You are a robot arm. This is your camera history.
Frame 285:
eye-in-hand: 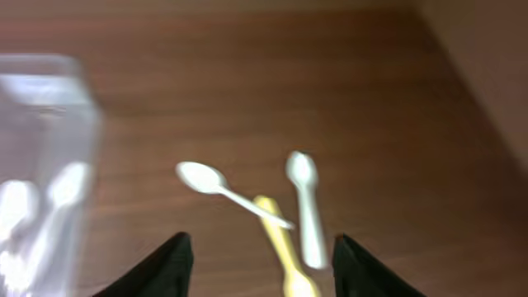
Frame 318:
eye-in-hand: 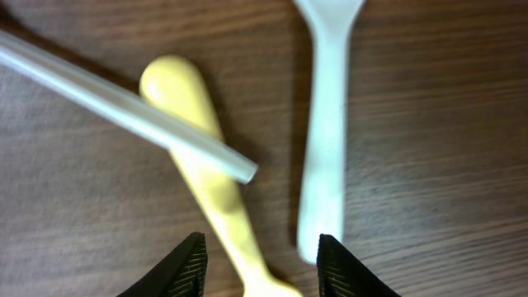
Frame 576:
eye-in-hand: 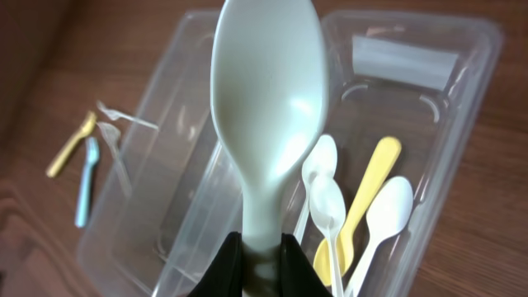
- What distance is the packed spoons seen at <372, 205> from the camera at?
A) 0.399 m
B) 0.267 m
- B)
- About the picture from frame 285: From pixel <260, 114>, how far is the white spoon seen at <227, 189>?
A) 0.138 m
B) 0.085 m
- A)
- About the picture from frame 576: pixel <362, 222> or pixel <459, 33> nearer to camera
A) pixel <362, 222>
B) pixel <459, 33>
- B)
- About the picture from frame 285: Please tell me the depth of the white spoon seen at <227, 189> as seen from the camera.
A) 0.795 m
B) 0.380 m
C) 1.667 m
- B)
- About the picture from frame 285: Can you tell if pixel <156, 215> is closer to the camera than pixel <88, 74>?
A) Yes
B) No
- A)
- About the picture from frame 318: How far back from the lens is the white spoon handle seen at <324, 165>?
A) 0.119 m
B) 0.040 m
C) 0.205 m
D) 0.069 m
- A)
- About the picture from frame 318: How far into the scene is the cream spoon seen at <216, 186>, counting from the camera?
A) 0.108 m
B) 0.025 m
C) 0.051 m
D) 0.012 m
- A)
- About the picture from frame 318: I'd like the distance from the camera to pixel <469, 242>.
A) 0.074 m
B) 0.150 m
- B)
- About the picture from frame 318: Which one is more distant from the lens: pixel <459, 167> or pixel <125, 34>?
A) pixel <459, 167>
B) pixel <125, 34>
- A)
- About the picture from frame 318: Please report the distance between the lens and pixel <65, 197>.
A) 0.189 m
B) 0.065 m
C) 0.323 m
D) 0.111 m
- D)
